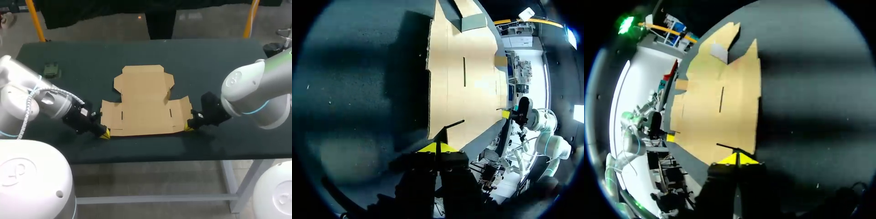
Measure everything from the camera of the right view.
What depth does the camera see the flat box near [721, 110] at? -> 143 mm
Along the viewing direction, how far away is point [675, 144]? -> 298 mm
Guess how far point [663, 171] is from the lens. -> 1674 mm
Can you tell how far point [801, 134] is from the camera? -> 71 mm
